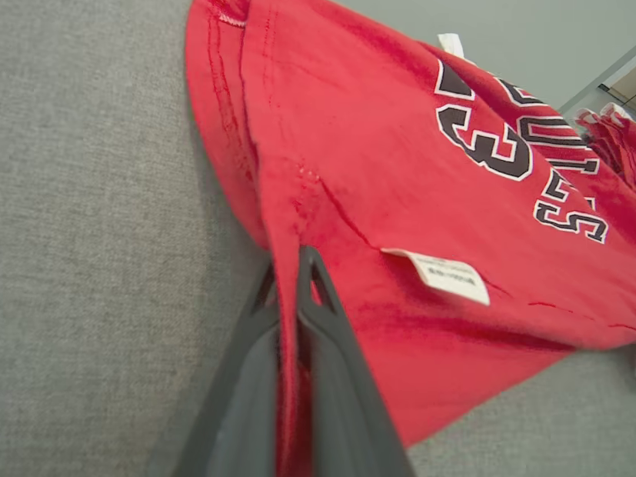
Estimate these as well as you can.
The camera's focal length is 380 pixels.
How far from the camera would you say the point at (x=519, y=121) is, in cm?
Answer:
27.7 centimeters
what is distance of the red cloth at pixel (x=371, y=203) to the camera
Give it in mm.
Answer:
166 millimeters
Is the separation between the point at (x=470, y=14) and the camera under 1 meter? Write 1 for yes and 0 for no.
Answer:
1
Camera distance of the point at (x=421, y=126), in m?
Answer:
0.220 meters
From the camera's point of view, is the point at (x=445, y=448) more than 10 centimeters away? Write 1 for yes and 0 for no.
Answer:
1
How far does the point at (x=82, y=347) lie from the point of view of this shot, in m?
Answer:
0.101 meters
